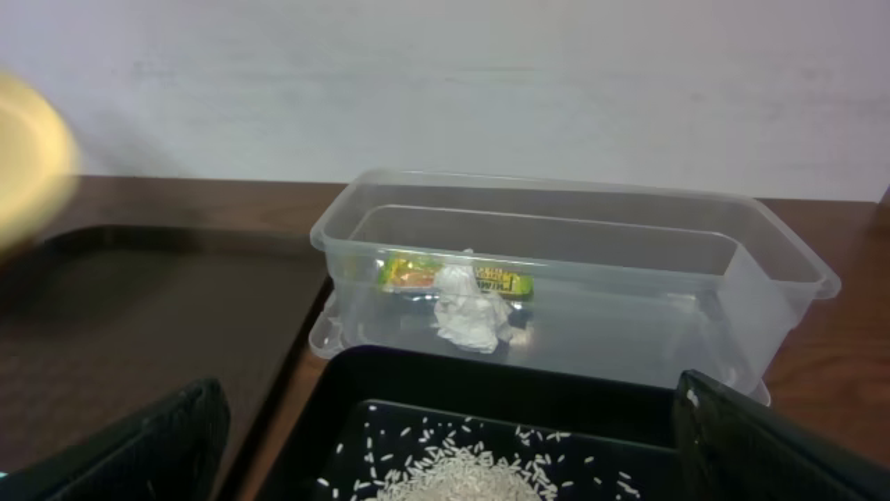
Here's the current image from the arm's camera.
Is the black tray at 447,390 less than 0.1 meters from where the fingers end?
No
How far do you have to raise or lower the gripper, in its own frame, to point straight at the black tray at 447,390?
0.127 meters down
